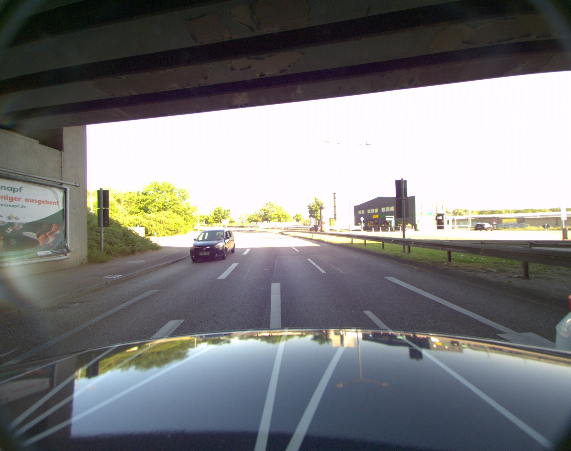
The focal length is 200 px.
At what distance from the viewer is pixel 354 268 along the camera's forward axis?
302 inches

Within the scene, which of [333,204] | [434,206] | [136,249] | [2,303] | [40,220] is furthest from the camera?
[434,206]

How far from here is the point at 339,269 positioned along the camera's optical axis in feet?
24.6

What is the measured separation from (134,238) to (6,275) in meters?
8.66

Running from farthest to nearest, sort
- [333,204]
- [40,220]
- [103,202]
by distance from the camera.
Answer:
[333,204] > [103,202] > [40,220]

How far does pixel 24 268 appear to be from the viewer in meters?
6.31

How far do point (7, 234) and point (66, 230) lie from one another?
5.08 ft

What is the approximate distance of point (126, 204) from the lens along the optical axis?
50.6m

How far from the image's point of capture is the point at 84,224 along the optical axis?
8.31 metres

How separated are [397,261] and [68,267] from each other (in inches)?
504

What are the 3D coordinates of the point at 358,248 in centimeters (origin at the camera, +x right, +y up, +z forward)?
(445, -127, 1244)

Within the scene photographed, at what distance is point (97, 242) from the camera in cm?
1071

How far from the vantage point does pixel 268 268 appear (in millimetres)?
8212

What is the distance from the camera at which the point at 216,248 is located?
10.0 metres

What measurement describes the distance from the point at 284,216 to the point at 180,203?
27.0m

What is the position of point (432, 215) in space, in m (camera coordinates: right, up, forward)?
(31.16, 2.71, 42.89)

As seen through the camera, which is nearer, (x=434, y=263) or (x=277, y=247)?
(x=434, y=263)

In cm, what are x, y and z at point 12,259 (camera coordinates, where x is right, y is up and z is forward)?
(-831, -97, 608)

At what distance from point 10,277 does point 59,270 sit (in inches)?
51.8

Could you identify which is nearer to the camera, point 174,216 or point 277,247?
point 277,247

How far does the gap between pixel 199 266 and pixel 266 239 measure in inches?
769

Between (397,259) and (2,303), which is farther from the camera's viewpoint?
(397,259)

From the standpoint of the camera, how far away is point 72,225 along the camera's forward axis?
311 inches
